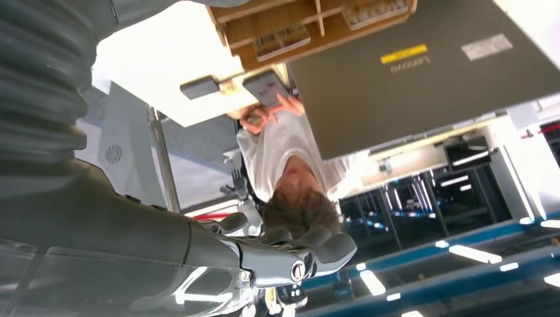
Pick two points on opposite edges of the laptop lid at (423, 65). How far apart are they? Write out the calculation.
Real size ≈ 33.3 cm
Opposite edges: (303, 101), (525, 35)
Size in the image = √((525 − 303)² + (101 − 35)²) = 232 px
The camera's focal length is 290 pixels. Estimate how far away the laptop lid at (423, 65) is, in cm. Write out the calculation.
Distance from the camera = focal length × real size ÷ size in the image = 290 × 33.3 ÷ 232 = 41.6 cm
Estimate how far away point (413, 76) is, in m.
0.413
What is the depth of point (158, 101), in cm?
56.0
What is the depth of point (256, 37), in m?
0.277
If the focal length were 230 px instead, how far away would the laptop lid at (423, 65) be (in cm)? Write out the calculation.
Distance from the camera = focal length × real size ÷ size in the image = 230 × 33.3 ÷ 232 = 33.0 cm
